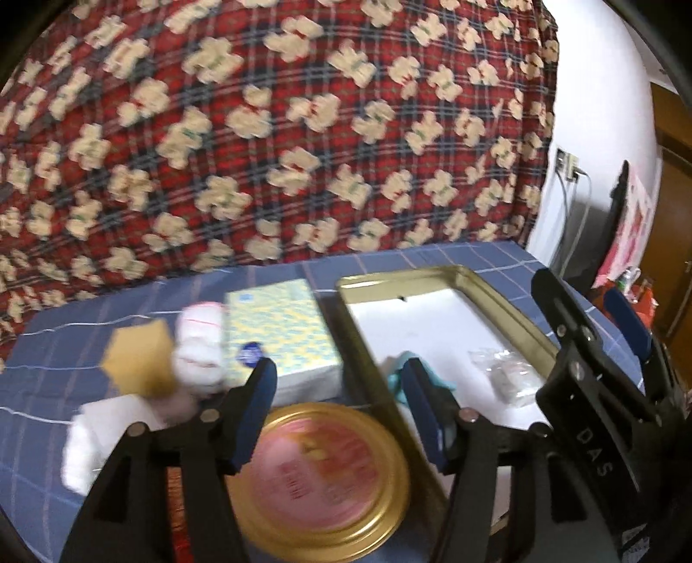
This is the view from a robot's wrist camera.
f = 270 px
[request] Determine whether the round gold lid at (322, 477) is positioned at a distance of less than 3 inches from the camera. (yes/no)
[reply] no
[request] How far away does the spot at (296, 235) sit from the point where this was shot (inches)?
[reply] 16.8 inches
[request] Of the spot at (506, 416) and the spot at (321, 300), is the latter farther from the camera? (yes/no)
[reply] yes
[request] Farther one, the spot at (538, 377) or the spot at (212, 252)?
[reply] the spot at (212, 252)
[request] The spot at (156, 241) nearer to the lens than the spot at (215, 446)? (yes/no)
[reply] no
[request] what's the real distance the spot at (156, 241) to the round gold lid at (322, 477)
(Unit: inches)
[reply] 15.2 inches
